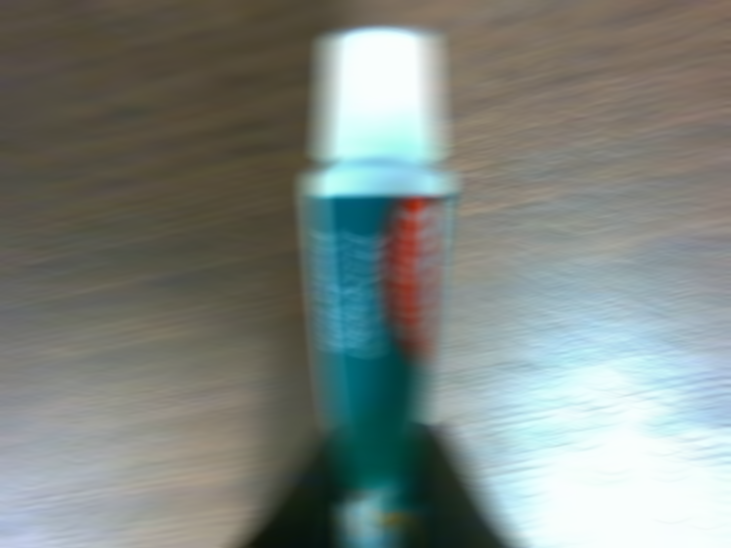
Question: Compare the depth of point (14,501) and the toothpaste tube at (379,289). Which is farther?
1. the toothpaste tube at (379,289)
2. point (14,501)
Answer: 2

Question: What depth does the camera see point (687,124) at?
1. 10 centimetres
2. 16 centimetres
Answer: 1

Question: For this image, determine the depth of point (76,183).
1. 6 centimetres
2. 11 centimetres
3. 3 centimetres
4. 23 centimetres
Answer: 2

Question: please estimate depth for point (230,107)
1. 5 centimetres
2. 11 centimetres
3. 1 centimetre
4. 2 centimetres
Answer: 2

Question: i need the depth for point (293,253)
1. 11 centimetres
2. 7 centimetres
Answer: 1

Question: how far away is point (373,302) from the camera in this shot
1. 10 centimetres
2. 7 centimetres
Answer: 2

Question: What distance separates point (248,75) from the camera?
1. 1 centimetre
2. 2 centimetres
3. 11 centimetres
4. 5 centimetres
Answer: 3

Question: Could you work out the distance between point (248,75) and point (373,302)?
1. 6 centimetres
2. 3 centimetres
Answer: 1

